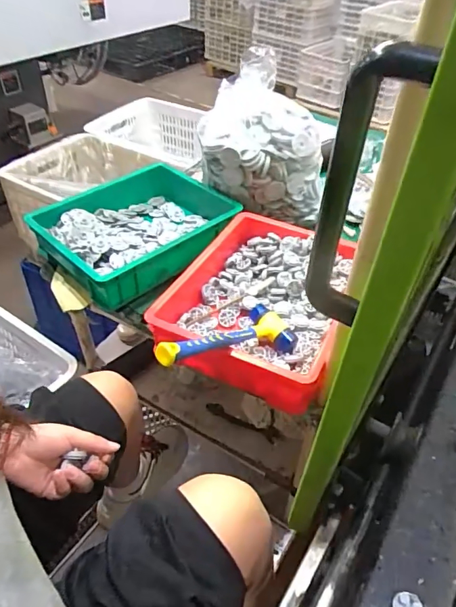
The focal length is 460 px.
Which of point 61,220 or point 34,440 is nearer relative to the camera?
point 34,440

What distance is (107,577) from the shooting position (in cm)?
43.9

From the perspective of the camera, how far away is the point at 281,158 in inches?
34.98

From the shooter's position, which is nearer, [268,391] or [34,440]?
[34,440]

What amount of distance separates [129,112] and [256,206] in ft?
3.501

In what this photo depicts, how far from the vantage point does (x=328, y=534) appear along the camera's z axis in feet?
1.472

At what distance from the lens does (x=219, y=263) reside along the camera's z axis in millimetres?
865

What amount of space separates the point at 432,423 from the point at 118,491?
60.9cm

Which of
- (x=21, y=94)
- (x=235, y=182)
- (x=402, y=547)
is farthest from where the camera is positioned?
(x=21, y=94)

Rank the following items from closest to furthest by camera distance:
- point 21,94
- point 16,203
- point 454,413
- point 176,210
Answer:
point 454,413
point 176,210
point 16,203
point 21,94

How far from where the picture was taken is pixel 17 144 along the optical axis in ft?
7.937

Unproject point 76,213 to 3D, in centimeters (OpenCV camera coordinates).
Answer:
(-30.8, -18.3, 92.9)

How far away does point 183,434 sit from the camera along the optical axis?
1104 mm

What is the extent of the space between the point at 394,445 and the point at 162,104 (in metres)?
1.640

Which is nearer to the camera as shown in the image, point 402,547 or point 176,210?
point 402,547

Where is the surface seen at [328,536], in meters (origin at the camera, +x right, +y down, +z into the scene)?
(0.099, 0.229, 0.448)

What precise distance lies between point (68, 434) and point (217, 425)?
46.6cm

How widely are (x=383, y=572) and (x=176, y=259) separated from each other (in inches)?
23.65

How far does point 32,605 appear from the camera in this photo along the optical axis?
0.859 feet

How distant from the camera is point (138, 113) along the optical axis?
1.813m

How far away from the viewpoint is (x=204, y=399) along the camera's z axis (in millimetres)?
982

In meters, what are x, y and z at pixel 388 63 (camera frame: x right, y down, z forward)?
(0.087, -0.130, 0.248)

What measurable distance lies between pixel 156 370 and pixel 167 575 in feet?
2.084
